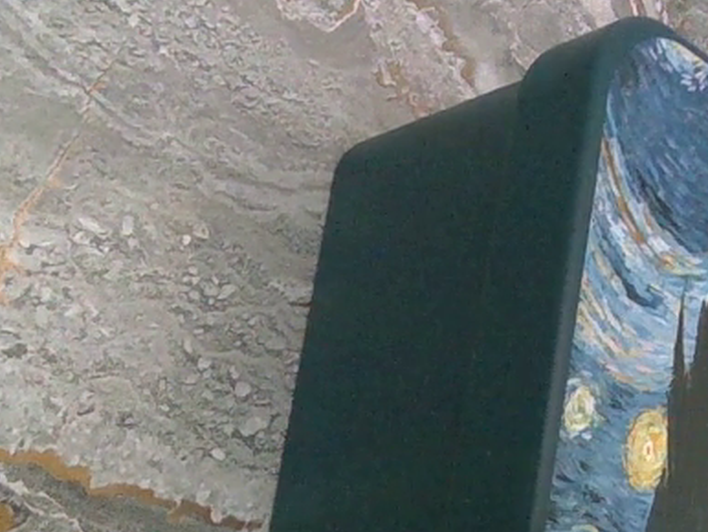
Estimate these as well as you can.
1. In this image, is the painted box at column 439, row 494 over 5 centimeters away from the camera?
yes
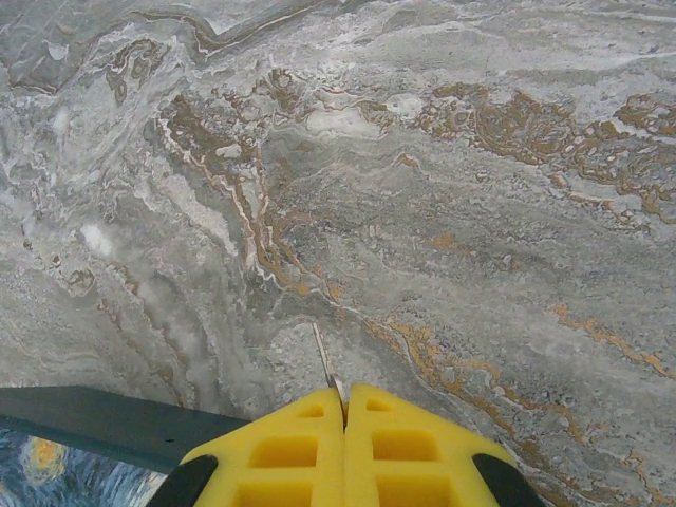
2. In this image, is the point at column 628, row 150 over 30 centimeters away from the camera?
no
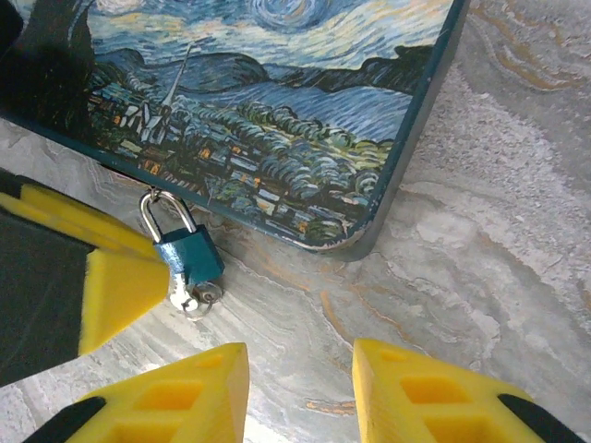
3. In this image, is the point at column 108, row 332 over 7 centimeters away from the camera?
yes
